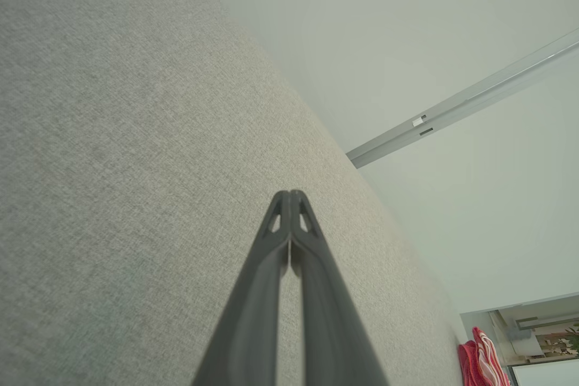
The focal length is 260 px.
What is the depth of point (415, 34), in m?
0.586
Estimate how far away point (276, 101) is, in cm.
32.9
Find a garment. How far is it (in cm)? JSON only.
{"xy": [479, 359], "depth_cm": 44.6}
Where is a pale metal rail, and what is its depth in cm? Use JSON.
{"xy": [474, 102], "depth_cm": 65.3}
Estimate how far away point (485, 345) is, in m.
0.461
